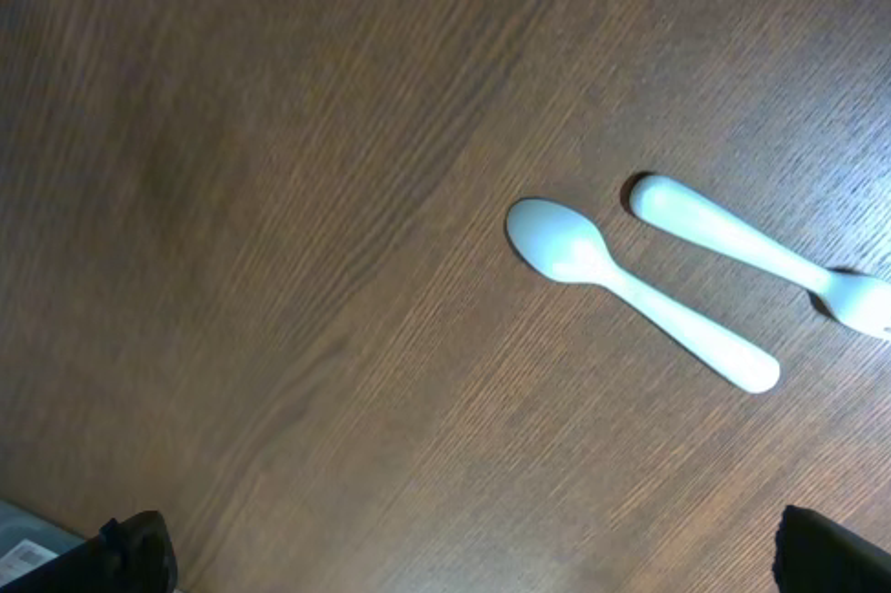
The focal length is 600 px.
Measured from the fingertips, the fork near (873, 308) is 27.1 cm away.
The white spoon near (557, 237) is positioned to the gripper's right.
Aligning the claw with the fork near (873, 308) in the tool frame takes 19.4 cm to the right and 3.6 cm down.
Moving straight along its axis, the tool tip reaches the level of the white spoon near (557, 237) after 20.3 cm.
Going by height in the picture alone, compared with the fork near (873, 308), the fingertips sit lower.
